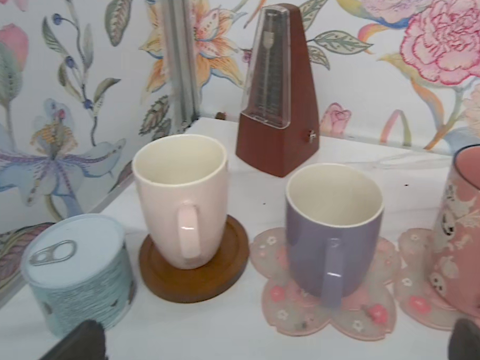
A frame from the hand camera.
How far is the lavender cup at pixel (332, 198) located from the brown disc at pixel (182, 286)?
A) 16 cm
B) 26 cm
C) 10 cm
A) 16 cm
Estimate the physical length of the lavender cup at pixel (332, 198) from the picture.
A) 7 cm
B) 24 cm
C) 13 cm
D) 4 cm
C) 13 cm
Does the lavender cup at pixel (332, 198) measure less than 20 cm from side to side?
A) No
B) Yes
B) Yes
